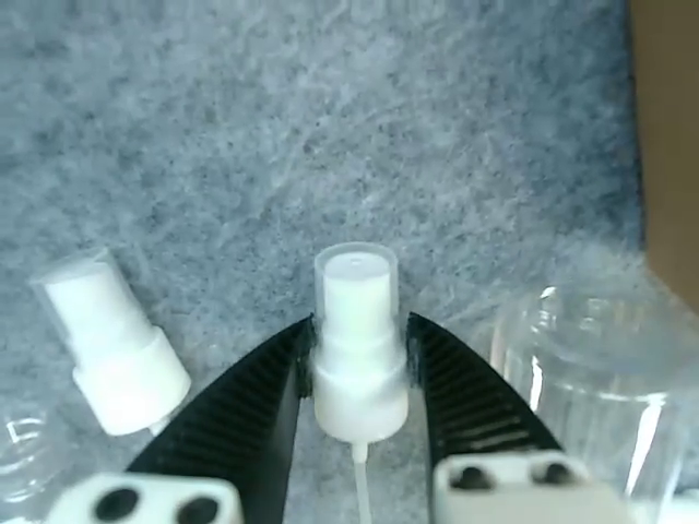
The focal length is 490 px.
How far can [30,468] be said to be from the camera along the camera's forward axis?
6.06 inches

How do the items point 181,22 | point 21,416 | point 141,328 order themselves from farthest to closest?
point 21,416 > point 141,328 > point 181,22

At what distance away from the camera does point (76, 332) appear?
0.362 ft

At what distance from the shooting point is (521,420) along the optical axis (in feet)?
0.294

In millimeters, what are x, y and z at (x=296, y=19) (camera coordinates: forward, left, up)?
(94, 10, 46)

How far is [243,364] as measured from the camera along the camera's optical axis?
109mm

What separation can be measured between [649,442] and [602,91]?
0.106 meters

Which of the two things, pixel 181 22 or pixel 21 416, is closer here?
pixel 181 22

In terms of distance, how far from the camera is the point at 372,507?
160 millimetres

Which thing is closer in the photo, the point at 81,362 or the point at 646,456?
the point at 81,362

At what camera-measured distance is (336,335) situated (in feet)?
0.370

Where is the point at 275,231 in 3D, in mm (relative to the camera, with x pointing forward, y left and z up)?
(115, 17, 7)

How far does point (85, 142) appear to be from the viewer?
0.345 ft

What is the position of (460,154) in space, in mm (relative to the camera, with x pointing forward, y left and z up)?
(106, -24, 23)

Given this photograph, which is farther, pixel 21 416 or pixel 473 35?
pixel 21 416

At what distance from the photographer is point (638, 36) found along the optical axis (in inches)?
3.52

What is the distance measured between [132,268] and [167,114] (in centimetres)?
3.9

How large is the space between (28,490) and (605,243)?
0.610 feet

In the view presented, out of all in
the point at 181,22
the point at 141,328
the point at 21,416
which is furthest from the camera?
the point at 21,416

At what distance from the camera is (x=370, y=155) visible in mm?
106

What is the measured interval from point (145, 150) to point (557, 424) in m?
0.130

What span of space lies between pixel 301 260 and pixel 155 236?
0.113ft

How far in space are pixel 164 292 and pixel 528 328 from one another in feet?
0.303
